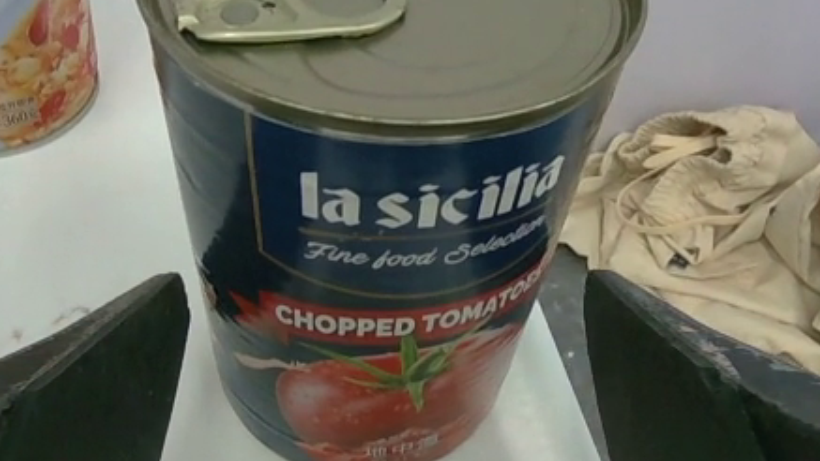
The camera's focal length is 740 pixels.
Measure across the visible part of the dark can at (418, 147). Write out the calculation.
Actual size ~ 6.5 cm
Edges: (185, 198), (604, 107)
Size in the image = sqrt((604 - 185)**2 + (198 - 107)**2) = 429 px
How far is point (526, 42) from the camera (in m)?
0.10
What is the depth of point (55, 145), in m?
0.22
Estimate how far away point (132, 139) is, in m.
0.22
